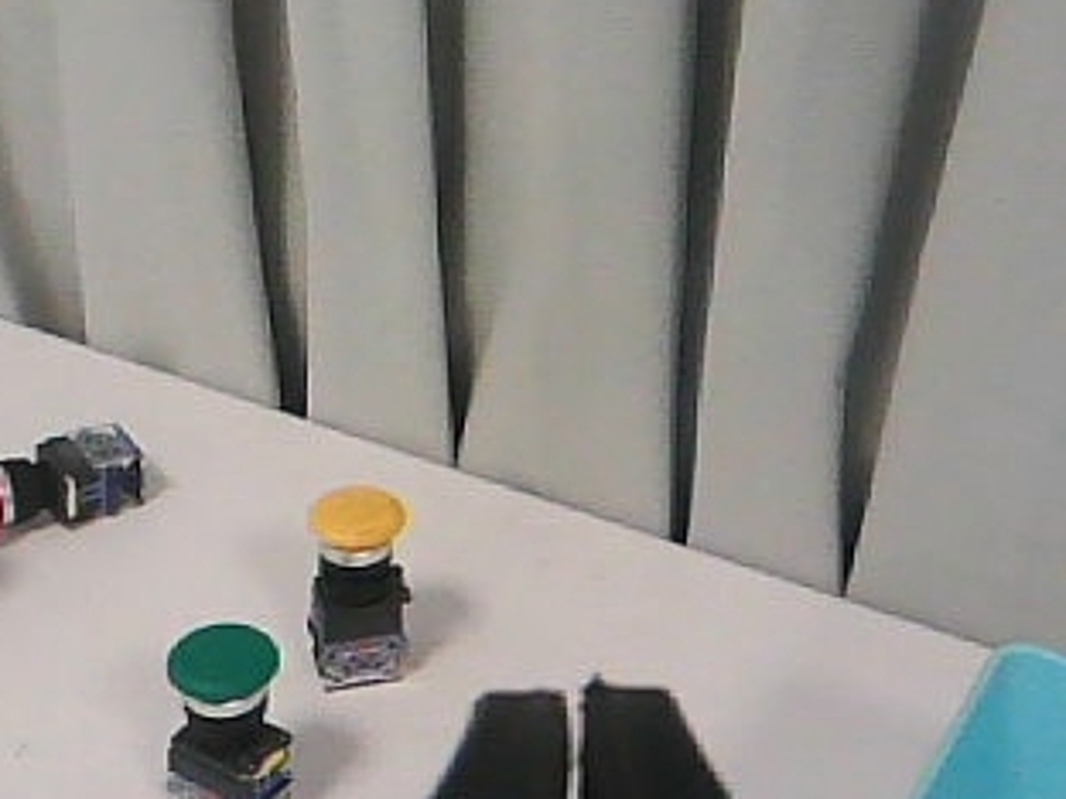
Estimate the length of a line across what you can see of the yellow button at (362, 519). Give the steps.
Actual size ≈ 3.6 cm
Endpoints: (312, 519), (404, 519)
Size in pixels = 404 - 312 = 92 px
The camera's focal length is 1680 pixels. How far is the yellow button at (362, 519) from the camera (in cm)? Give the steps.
Depth = focal length × actual size / size in pixels = 1680 × 3.6 / 92 = 65.7 cm
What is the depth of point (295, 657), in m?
0.70
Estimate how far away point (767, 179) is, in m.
0.65
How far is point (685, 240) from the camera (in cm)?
72.0
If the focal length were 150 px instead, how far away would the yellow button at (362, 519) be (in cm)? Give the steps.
Depth = focal length × actual size / size in pixels = 150 × 3.6 / 92 = 5.9 cm
